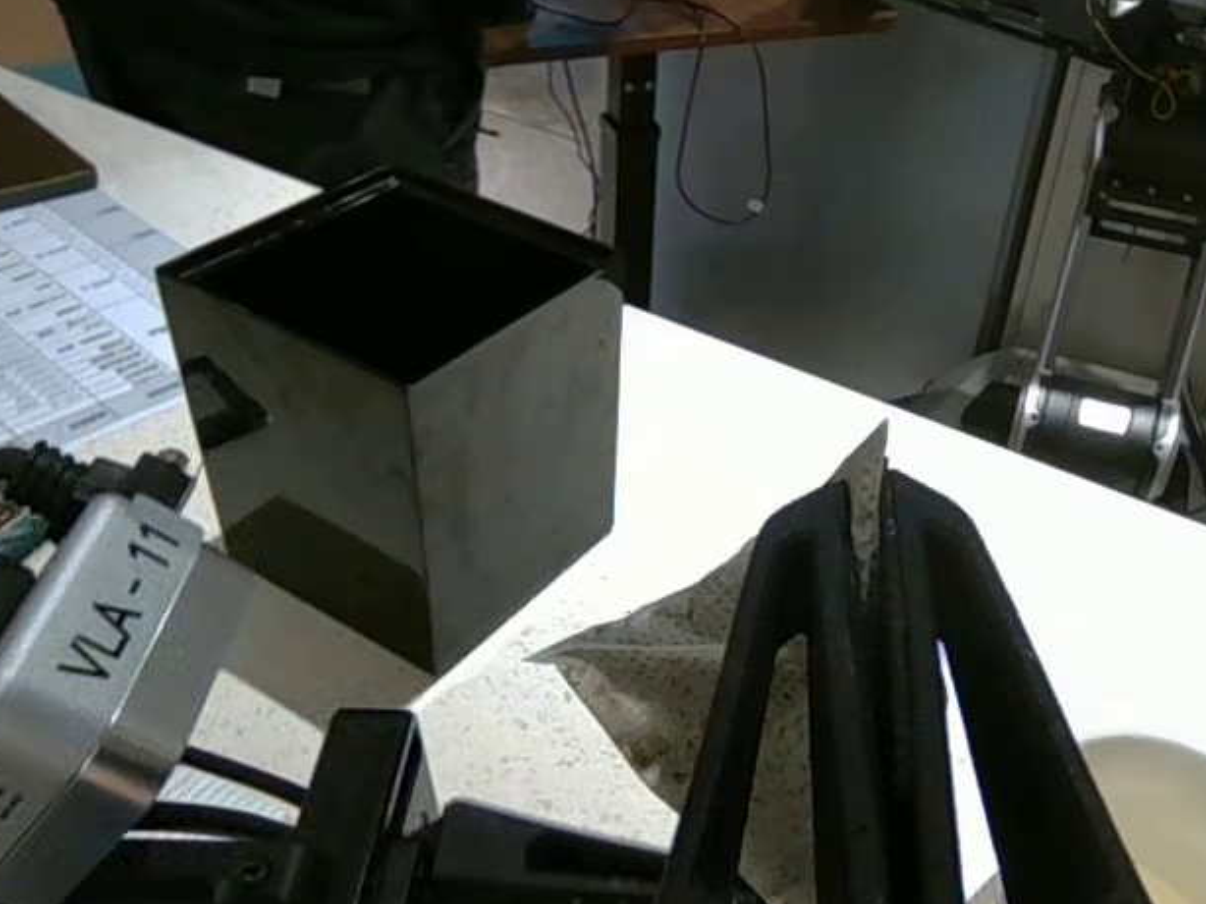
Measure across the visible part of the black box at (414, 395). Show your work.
Real size ~ 21.5 cm
Edges: (360, 179), (477, 644)
Size in pixels = sqrt((477 - 360)**2 + (644 - 179)**2) = 479 px
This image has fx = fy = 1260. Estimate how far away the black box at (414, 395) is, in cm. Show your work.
Distance = focal length * real size / size in pixels = 1260 * 21.5 / 479 = 56.6 cm
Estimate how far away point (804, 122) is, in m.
1.55
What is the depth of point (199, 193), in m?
0.86
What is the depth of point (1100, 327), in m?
1.39
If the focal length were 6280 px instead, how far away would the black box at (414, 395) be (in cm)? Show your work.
Distance = focal length * real size / size in pixels = 6280 * 21.5 / 479 = 281.9 cm
